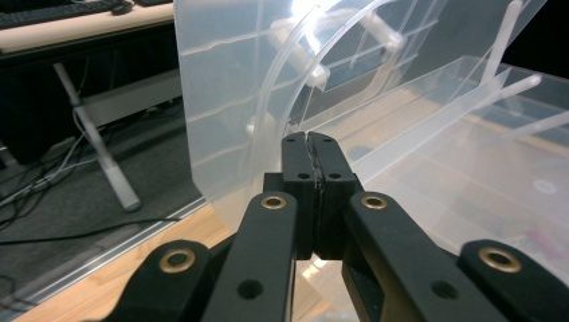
The depth offset of the point at x=167, y=125 relative to the point at x=44, y=201 is 51 cm.
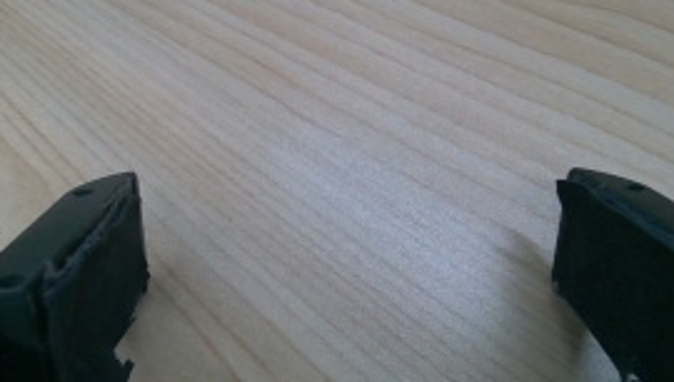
The depth offset of the point at x=423, y=248 relative to the point at x=610, y=320 is 3 cm.
